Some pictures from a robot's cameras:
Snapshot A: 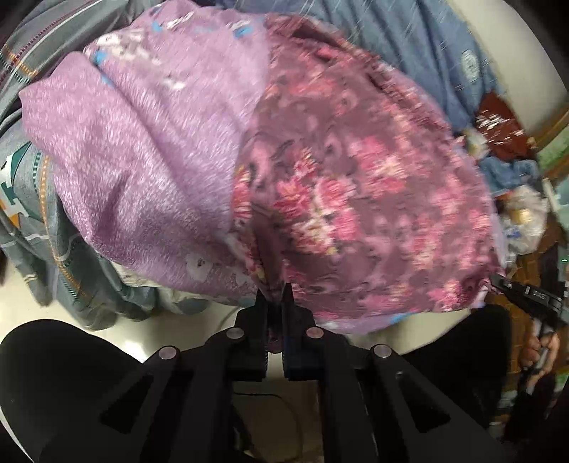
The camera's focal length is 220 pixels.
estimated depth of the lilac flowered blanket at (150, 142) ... 9.5 cm
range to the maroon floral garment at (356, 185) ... 14.4 cm
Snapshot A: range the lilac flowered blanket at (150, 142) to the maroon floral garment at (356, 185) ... 13.3 cm
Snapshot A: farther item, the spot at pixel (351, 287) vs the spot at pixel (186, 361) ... the spot at pixel (351, 287)
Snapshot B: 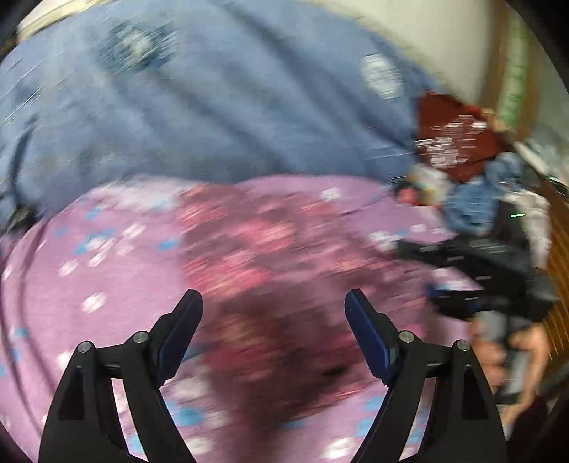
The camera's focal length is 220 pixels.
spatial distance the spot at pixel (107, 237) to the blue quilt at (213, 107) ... 27.1 cm
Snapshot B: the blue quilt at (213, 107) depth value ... 31.6 cm
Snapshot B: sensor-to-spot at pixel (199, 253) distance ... 23.5 cm
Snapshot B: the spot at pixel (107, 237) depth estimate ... 25.8 cm
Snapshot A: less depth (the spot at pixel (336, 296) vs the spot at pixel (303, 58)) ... the spot at pixel (336, 296)
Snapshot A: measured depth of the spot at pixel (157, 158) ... 9.7 cm
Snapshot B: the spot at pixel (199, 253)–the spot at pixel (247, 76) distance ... 31.1 cm
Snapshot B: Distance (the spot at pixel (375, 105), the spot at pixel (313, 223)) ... 34.5 cm
